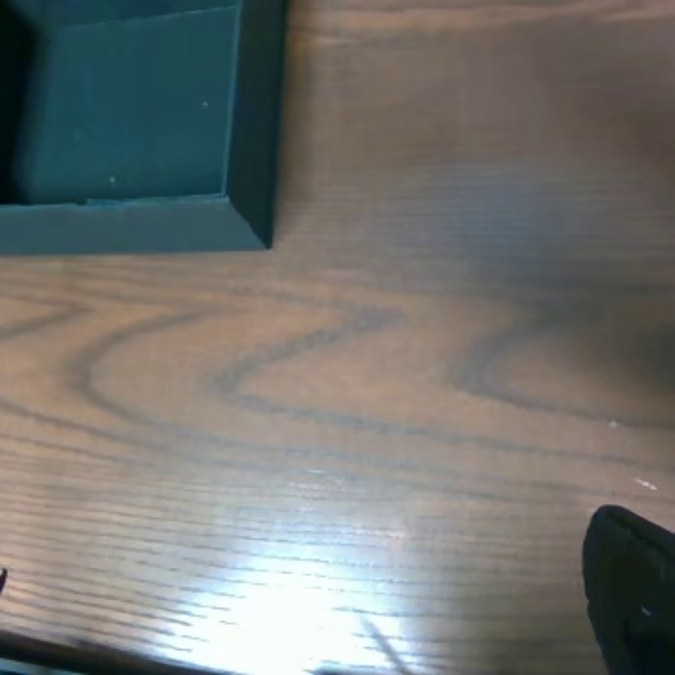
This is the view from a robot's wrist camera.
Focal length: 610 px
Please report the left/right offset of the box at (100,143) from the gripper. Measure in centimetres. Roughly 12.6 centimetres left for the box at (100,143).
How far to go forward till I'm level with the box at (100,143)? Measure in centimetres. The box at (100,143) is 36.2 centimetres ahead.
